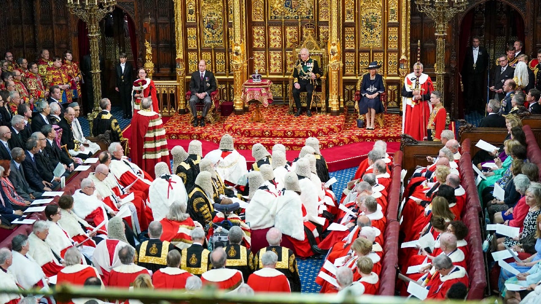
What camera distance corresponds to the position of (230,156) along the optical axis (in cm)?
1113

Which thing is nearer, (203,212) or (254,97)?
(203,212)

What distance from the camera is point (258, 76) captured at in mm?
15688

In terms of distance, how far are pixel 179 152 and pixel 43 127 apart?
2.09 m

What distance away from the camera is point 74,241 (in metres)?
8.46

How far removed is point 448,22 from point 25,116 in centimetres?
951

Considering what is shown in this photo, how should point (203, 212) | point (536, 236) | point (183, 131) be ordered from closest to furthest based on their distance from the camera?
point (536, 236), point (203, 212), point (183, 131)

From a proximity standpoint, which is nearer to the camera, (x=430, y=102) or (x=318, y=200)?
(x=318, y=200)

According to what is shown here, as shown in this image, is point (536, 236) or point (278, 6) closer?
point (536, 236)

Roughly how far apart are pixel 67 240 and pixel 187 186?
8.48ft

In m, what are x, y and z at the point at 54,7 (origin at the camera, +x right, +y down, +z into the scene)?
(-5.39, -3.62, 17.61)

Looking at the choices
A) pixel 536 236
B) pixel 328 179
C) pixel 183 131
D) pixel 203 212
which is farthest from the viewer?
pixel 183 131

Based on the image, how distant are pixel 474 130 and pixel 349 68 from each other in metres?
5.52

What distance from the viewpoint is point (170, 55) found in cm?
1748

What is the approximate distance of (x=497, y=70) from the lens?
15062 millimetres

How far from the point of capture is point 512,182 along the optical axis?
8766 millimetres

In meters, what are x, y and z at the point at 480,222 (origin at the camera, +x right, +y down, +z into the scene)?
(2.57, 0.87, 8.62)

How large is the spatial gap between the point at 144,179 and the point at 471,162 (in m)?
5.03

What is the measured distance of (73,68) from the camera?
55.8 feet

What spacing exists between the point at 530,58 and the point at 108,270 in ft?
37.1

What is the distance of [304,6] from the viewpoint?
16.8 metres

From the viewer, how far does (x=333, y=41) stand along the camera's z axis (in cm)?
1580

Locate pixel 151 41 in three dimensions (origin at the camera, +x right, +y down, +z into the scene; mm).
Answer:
(-2934, -2726, 17375)
